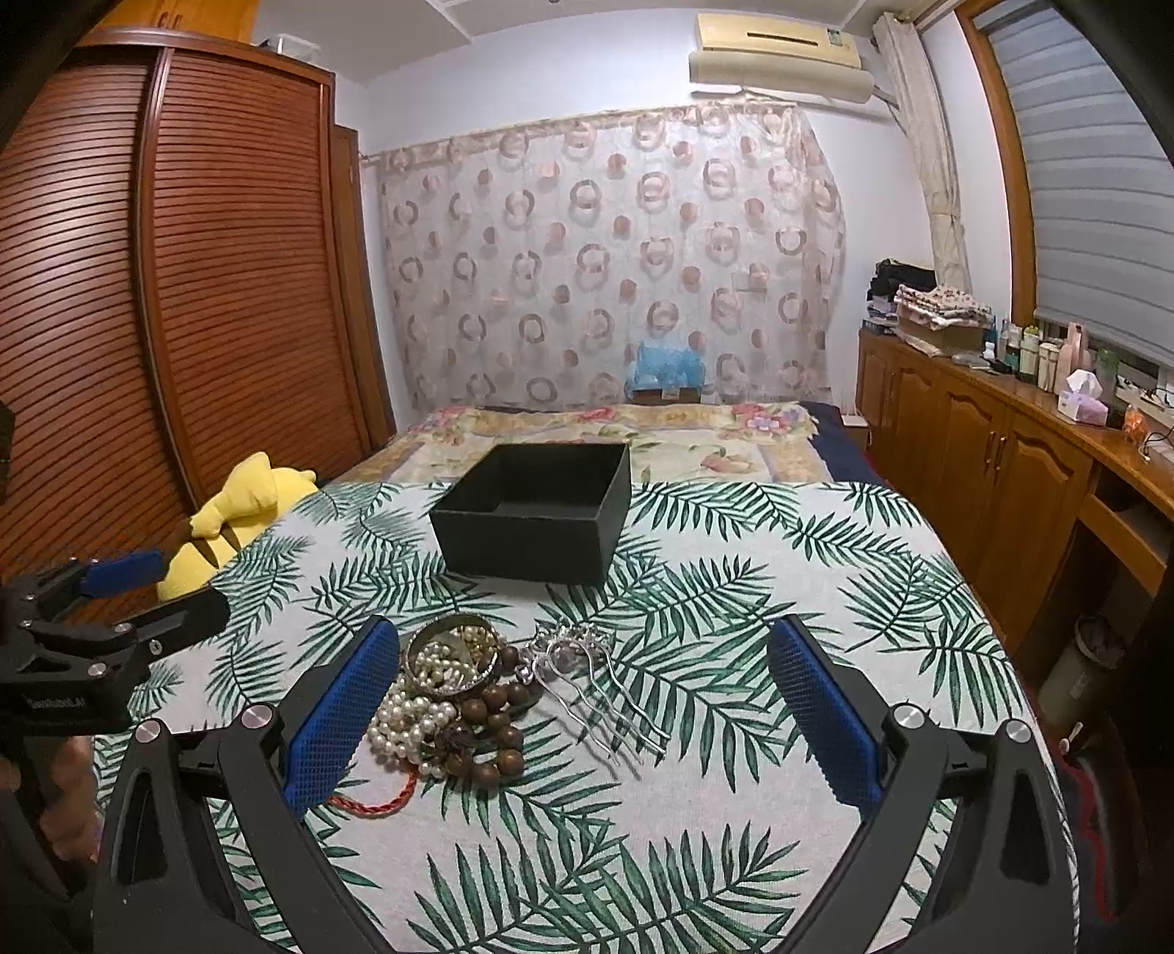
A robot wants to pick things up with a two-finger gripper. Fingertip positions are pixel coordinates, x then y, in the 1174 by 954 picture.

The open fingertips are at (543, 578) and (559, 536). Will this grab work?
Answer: Yes

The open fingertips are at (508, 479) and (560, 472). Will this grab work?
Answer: No

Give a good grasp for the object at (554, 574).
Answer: [[589, 512], [645, 514]]

